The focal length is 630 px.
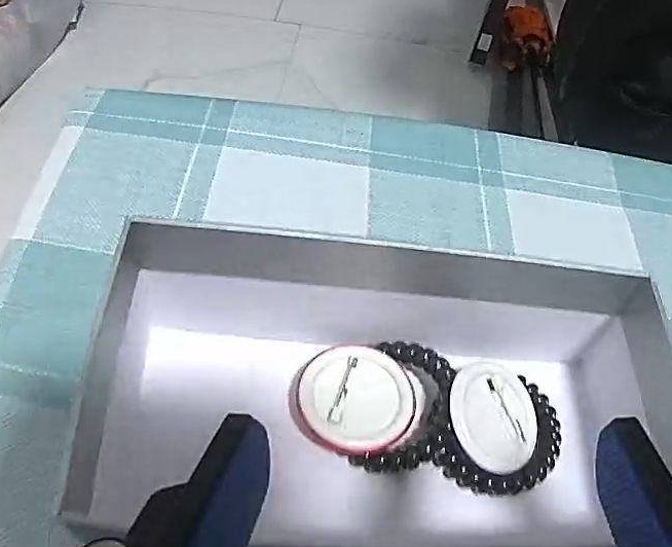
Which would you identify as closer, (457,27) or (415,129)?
(415,129)

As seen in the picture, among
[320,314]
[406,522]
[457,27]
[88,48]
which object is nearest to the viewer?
[406,522]

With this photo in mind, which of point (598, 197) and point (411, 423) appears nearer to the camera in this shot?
point (411, 423)

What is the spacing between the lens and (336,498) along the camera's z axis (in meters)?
0.206

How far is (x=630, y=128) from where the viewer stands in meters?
0.496

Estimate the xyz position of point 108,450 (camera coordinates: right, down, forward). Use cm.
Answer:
(-7.0, 5.3, 17.7)

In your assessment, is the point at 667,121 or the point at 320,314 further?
the point at 667,121

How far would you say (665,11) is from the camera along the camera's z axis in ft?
1.382

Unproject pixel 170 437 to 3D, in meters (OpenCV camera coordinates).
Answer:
(-0.059, 0.057, 0.212)

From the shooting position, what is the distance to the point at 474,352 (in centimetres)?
24.2

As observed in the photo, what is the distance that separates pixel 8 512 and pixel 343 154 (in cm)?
22.3

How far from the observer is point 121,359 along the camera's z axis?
194 millimetres

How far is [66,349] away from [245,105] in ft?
0.532

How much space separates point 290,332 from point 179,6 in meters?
1.090

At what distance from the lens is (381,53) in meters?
1.117

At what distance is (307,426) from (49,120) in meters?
0.869

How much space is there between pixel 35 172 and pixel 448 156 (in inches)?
28.42

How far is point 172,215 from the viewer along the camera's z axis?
0.275m

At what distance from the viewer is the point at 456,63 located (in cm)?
113.4

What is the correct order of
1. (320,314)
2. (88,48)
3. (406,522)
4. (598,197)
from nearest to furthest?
1. (406,522)
2. (320,314)
3. (598,197)
4. (88,48)

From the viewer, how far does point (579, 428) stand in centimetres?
23.2

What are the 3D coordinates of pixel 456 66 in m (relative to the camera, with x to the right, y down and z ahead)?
(0.218, -0.388, 1.124)
